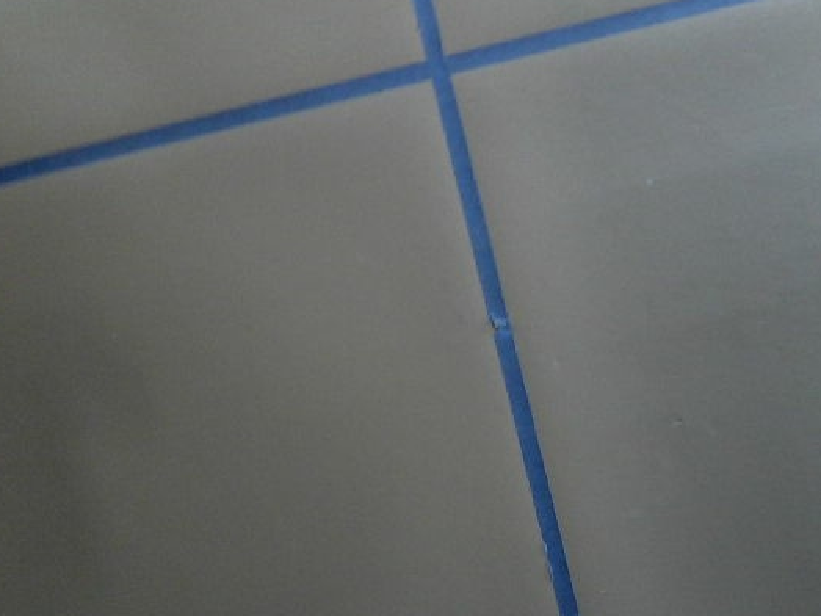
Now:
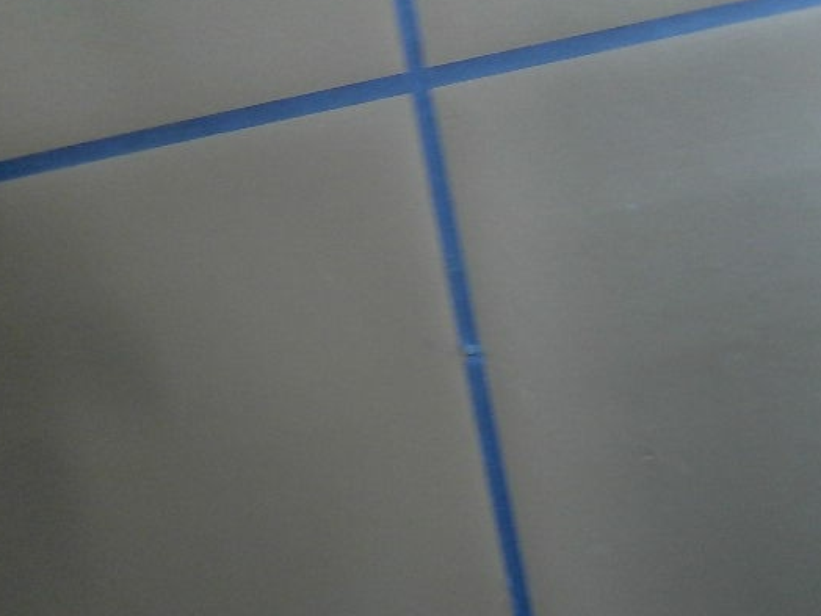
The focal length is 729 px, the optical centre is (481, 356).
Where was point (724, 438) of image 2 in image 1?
[748, 399]
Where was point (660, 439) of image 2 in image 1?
[686, 403]
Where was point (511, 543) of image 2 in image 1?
[547, 510]
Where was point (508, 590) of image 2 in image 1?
[546, 557]
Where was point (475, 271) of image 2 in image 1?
[501, 248]
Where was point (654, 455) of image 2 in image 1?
[681, 418]
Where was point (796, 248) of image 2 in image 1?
[807, 213]
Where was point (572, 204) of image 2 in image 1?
[591, 179]
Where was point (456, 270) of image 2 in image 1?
[482, 247]
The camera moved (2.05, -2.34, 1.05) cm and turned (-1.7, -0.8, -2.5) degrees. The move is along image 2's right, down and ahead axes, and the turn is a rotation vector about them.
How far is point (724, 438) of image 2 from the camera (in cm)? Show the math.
Match in image 1: (748, 399)
Lens distortion: small
Corrected for the turn = (748, 399) rotated by (1.7, 0.8, 2.5) degrees = (758, 389)
Parallax in y = 389 - 438 = -49 px
Pixels from centre = 389 - 356 = 33 px
Depth = (focal length * move down - pixels from centre * move ahead) / parallax = (729 * (-2.34) - 33 * 1.05) / (-49) = (-1705.86 - 34.65) / (-49) = -1740.51 / (-49) = 35.5 cm
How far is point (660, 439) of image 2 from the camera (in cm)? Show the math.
Match in image 1: (686, 403)
Lens distortion: small
Corrected for the turn = (686, 403) rotated by (1.7, 0.8, 2.5) degrees = (695, 391)
Parallax in y = 391 - 439 = -48 px
Pixels from centre = 391 - 356 = 35 px
Depth = (focal length * move down - pixels from centre * move ahead) / parallax = (729 * (-2.34) - 35 * 1.05) / (-48) = (-1705.86 - 36.75) / (-48) = -1742.61 / (-48) = 36.3 cm
